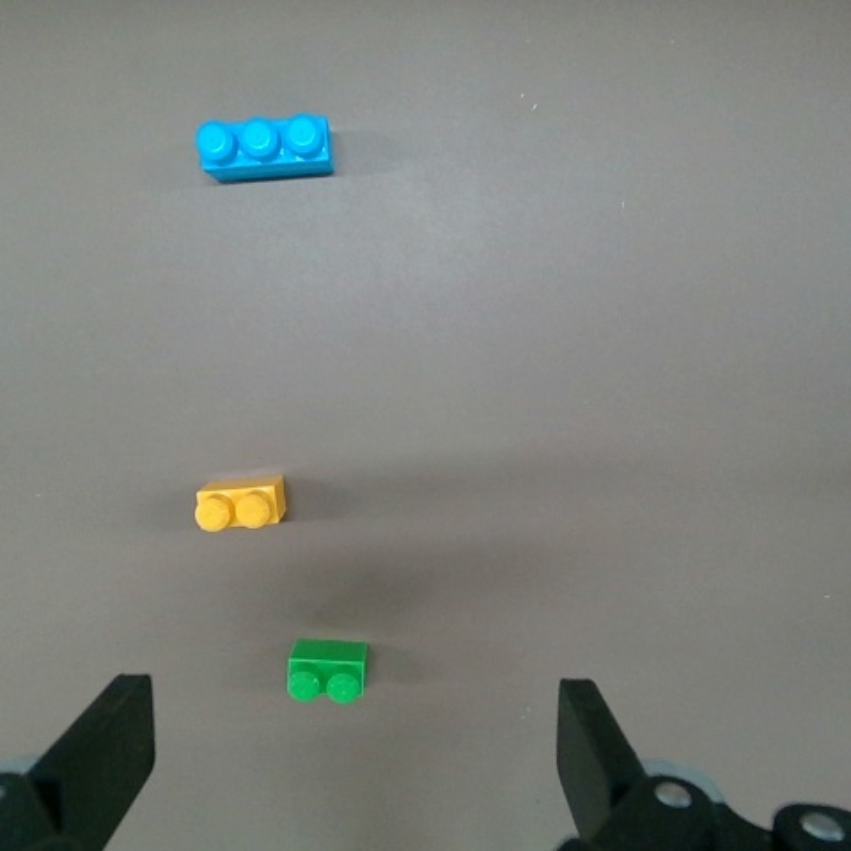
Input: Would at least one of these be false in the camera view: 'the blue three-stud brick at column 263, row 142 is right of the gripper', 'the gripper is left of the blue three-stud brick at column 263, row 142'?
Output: yes
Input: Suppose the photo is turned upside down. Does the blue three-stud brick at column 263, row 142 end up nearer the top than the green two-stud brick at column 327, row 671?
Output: no
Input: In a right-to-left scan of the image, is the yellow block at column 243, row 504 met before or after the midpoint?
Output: after
